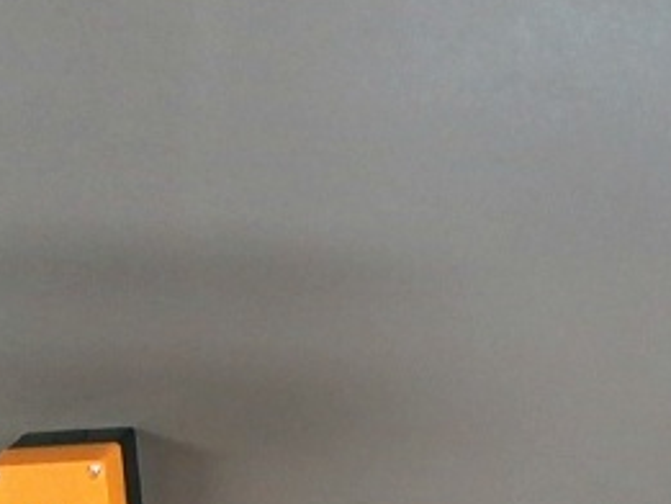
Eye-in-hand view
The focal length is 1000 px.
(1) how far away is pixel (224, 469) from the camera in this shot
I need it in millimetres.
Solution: 636 mm
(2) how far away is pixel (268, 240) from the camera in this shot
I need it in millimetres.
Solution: 612 mm
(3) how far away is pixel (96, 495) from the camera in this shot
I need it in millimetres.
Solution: 579 mm
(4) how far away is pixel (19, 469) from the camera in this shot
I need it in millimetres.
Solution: 580 mm
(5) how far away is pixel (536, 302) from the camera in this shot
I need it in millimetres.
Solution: 604 mm
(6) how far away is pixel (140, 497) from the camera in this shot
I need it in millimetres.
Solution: 637 mm
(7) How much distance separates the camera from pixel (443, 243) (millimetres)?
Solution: 603 mm
